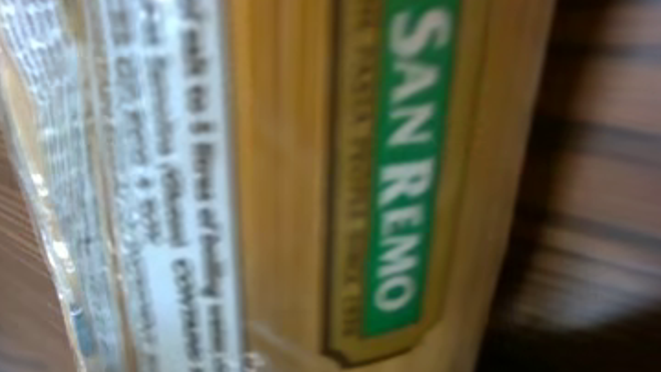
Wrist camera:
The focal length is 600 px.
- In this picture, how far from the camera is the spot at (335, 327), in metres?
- 0.061m
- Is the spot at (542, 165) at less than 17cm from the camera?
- yes
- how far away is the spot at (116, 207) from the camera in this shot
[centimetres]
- 6.1cm
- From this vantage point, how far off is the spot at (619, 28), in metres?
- 0.065m
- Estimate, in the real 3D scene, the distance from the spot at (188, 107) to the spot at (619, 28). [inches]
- 1.8in
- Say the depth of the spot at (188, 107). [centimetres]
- 5.2cm
